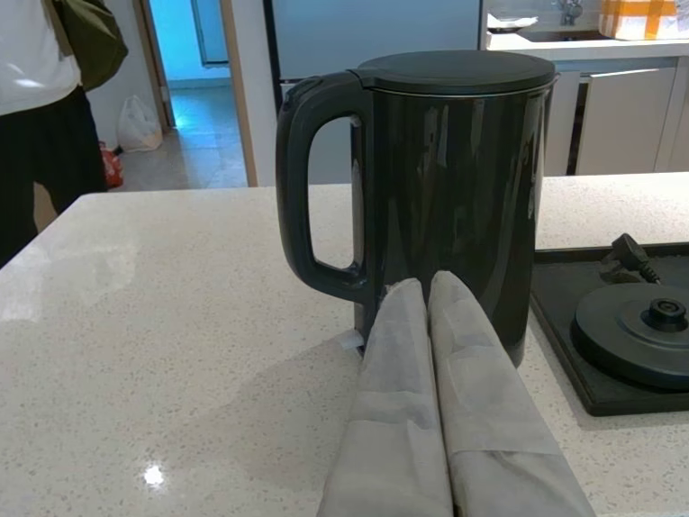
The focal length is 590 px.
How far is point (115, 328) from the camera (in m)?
0.556
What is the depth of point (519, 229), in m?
0.396
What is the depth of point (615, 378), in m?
0.466
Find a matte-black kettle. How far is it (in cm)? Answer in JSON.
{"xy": [445, 109], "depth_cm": 34.1}
